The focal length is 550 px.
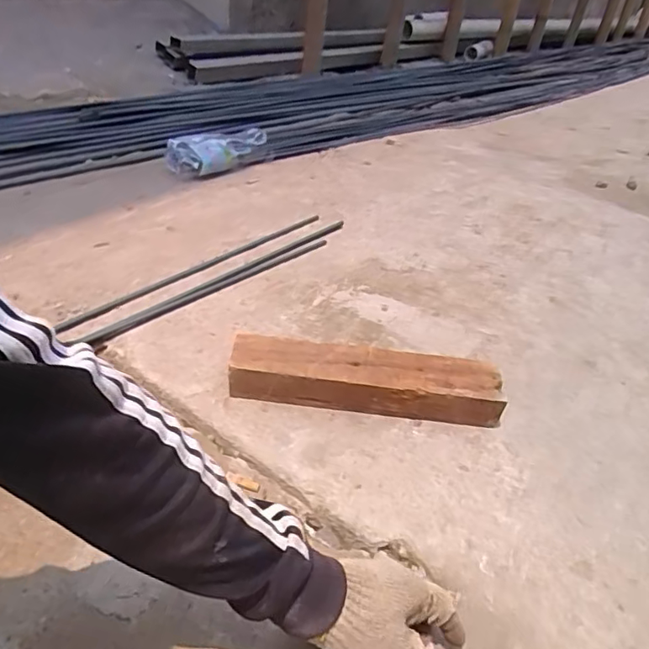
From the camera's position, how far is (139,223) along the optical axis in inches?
41.53

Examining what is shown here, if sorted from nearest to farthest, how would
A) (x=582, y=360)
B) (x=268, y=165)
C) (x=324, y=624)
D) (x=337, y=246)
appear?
(x=324, y=624)
(x=582, y=360)
(x=337, y=246)
(x=268, y=165)

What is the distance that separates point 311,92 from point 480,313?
1.601 metres

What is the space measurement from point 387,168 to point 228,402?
0.988 meters

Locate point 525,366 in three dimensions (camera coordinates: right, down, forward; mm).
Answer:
(300, 62, 814)

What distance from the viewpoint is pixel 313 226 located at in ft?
3.682

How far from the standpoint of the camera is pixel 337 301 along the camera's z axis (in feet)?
2.971

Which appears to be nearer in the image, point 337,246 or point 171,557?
point 171,557

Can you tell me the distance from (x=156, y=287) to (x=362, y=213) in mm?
515

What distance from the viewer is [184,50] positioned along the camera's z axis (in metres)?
2.101

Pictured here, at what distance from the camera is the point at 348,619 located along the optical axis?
0.383m

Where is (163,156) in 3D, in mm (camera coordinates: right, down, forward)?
(-371, -387, 1262)

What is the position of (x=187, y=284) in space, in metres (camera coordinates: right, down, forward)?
(-0.225, -0.065, 0.894)

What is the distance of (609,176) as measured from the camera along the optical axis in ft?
5.423

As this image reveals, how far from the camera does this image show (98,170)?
1261 mm

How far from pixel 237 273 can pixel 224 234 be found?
16.3 centimetres

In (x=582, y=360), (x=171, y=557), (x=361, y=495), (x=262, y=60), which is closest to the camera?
(x=171, y=557)

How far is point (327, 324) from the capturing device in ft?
2.779

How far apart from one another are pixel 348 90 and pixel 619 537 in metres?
2.136

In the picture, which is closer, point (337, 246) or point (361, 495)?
point (361, 495)

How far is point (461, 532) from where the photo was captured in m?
0.570

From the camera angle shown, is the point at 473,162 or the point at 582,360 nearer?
the point at 582,360

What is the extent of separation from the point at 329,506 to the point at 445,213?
2.739 feet
